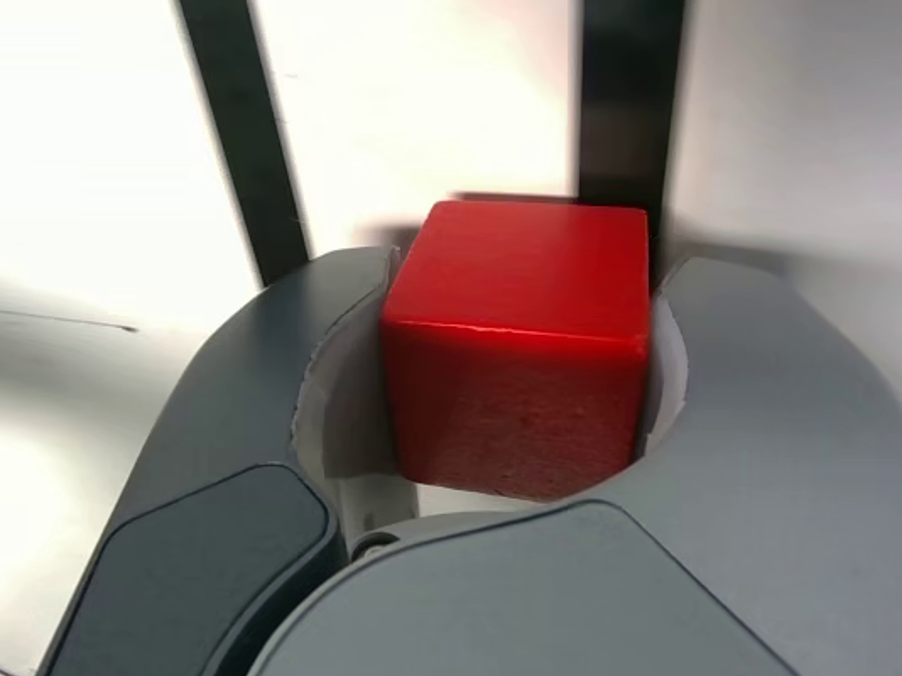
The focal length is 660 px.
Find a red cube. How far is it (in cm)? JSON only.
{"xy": [517, 350], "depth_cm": 9.8}
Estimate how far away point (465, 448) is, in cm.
11.3
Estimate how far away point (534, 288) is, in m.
0.104
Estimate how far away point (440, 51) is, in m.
0.122
